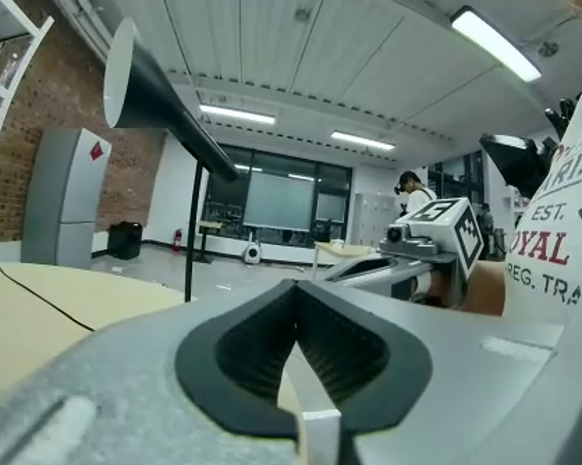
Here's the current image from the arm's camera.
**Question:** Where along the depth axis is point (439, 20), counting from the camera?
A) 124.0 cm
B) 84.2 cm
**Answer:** B) 84.2 cm

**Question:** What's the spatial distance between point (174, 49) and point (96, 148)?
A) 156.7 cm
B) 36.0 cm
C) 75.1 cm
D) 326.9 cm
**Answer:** A) 156.7 cm

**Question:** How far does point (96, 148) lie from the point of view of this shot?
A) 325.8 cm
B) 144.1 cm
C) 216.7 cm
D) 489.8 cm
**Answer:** B) 144.1 cm

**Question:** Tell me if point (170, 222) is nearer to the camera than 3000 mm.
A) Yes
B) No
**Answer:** B) No

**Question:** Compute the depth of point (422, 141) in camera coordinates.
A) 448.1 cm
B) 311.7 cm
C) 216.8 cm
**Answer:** B) 311.7 cm

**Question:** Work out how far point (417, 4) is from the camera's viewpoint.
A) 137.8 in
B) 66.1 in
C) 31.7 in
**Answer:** C) 31.7 in

